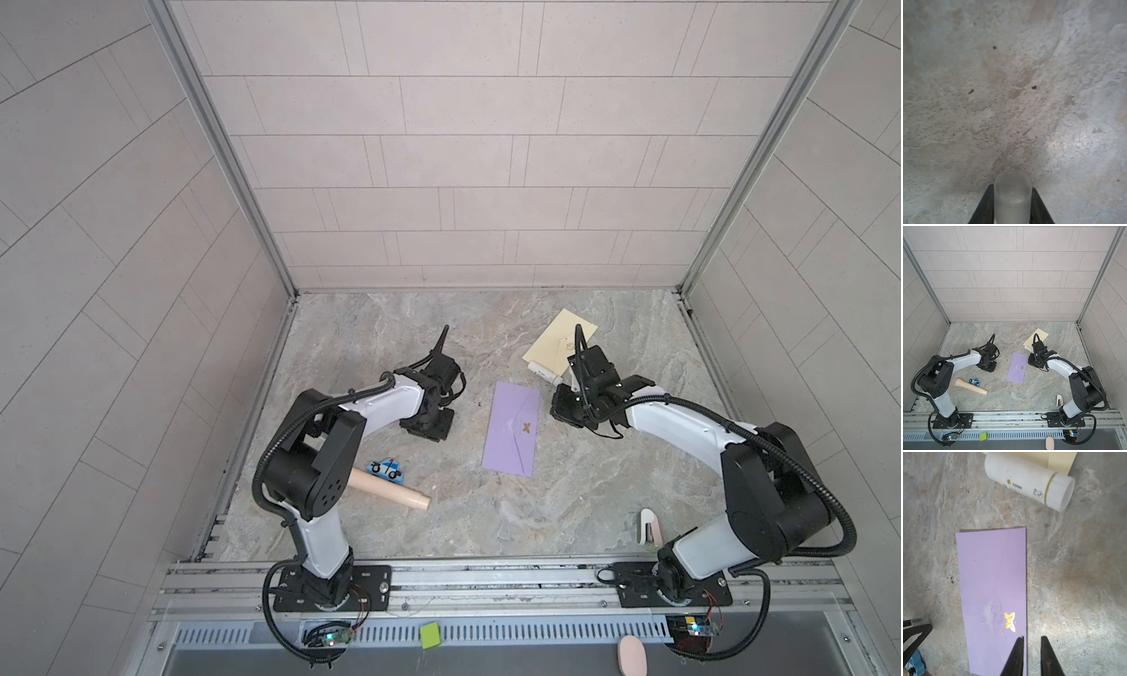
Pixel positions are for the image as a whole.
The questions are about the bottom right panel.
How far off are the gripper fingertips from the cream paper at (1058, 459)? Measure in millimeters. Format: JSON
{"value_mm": 154}
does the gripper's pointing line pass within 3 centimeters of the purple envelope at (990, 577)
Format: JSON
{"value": false}
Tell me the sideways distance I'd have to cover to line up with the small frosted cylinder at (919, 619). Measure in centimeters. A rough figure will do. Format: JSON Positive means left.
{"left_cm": 24}
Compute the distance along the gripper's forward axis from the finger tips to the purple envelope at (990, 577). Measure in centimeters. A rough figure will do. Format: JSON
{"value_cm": 9}
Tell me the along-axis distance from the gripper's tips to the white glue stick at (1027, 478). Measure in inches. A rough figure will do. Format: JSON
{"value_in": 3}
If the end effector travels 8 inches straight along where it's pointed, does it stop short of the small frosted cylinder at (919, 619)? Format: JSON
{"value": false}
